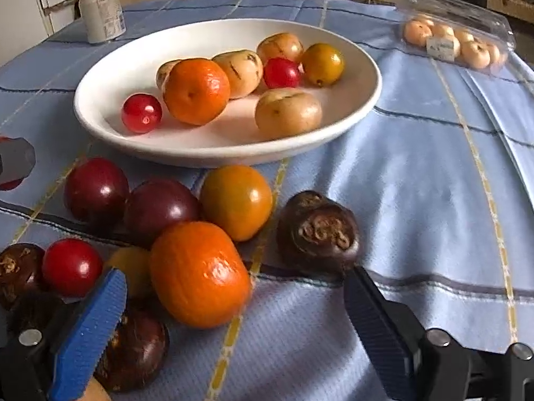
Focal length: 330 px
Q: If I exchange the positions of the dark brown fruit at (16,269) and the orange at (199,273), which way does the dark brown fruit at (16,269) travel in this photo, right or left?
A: right
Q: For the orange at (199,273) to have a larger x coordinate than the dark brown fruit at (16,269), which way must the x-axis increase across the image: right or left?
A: right
